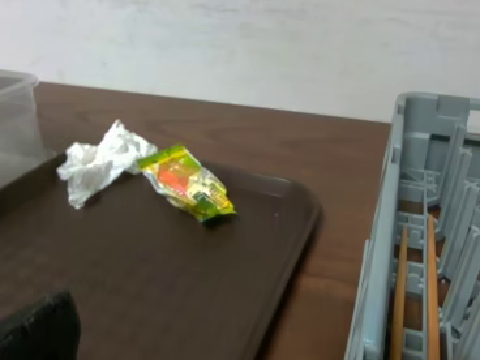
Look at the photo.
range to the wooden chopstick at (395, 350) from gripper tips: 19.6 centimeters
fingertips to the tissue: 38.5 centimeters
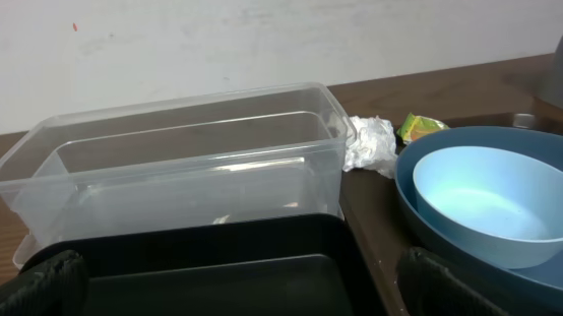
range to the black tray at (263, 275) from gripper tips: 20.0 centimeters
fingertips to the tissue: 32.5 centimeters
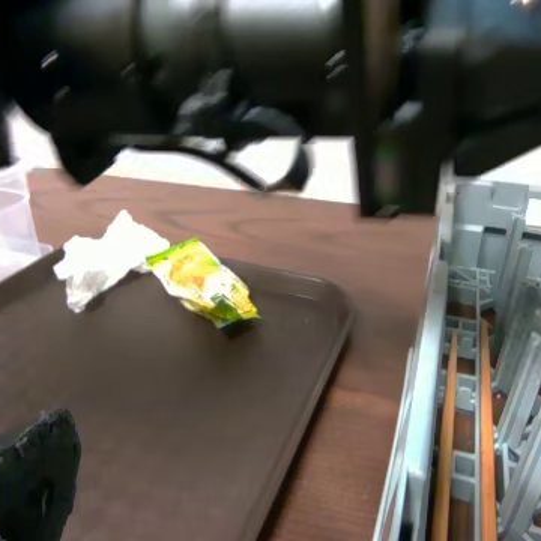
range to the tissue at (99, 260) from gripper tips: 38.6 centimeters
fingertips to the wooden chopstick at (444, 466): 19.9 centimeters
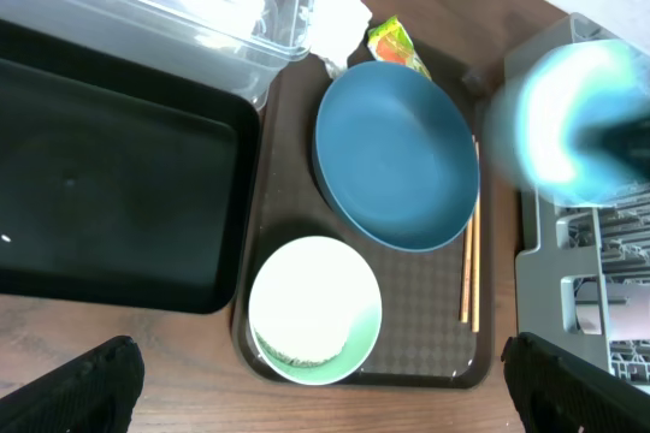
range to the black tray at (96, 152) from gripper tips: 29.8 centimeters
